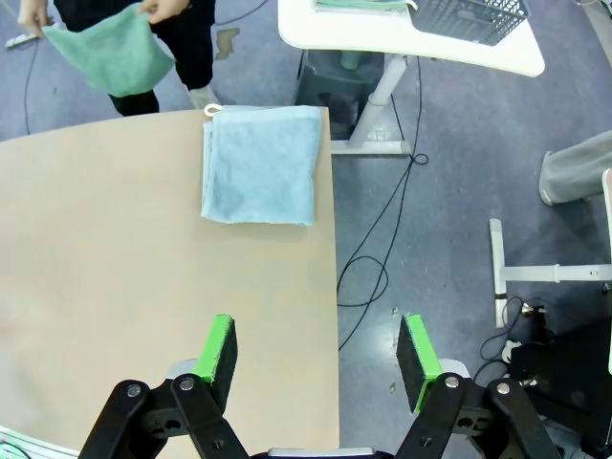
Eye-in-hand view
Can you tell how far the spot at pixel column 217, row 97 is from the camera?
Estimated at 144.6 cm.

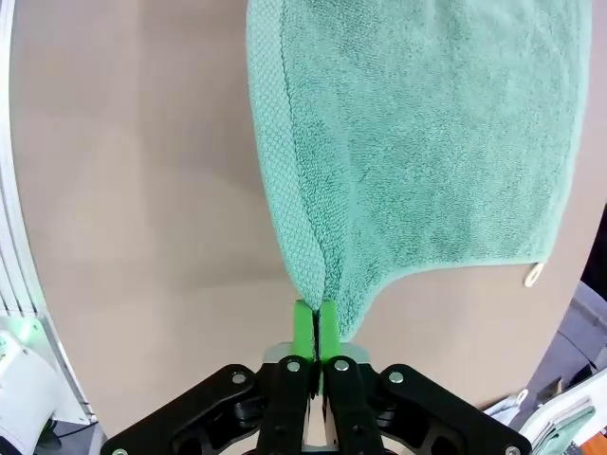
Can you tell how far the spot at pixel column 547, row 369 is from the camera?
Estimated at 201.2 cm.

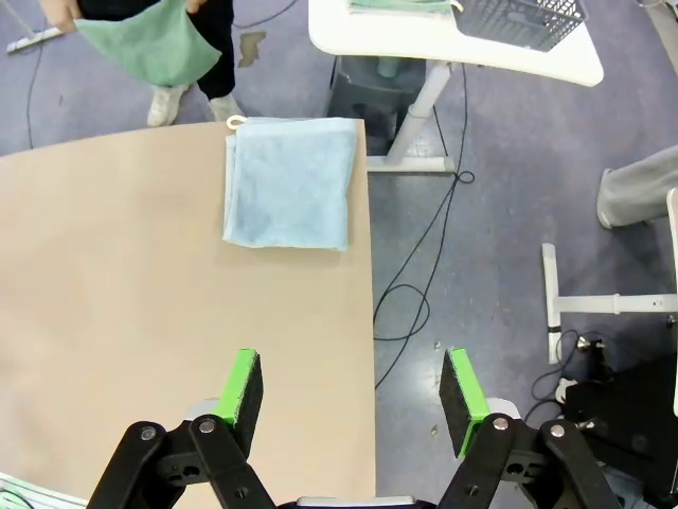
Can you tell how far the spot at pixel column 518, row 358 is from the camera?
Estimated at 141.0 cm.

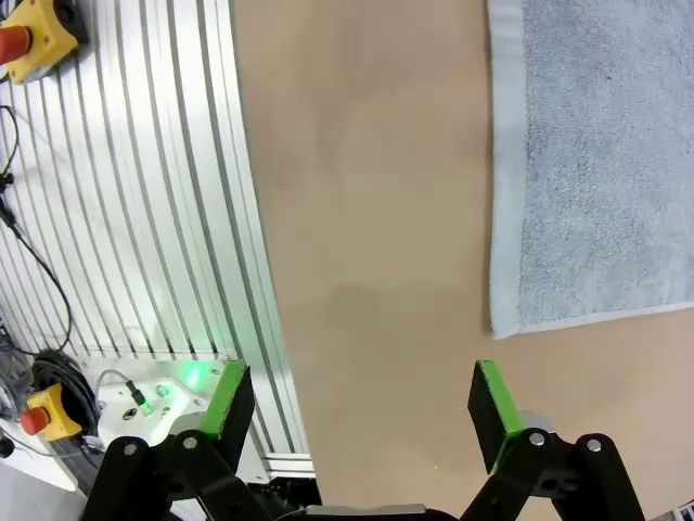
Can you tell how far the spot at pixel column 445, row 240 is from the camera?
Estimated at 21.1 cm.

